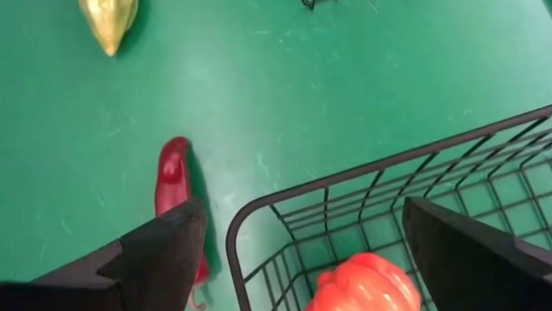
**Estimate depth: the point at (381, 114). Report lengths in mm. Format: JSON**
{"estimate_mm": 295}

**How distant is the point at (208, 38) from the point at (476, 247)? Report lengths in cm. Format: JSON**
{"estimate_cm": 30.5}

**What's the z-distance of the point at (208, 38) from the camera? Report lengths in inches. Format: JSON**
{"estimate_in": 12.7}

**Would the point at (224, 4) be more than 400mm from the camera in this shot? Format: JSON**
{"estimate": false}

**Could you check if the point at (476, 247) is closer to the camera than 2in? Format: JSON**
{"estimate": false}

